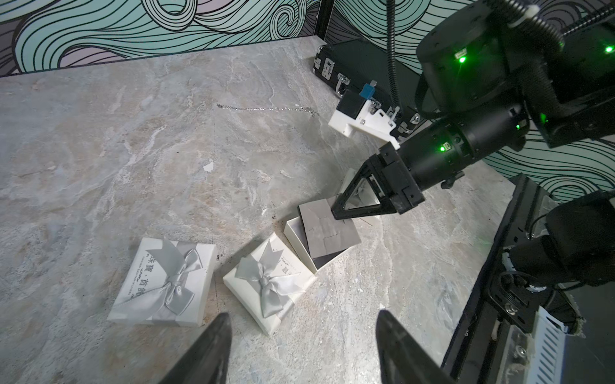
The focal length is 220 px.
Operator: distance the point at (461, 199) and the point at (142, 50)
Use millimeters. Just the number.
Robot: 734
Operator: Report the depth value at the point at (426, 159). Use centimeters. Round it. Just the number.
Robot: 23
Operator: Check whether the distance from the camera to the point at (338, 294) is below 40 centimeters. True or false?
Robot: true
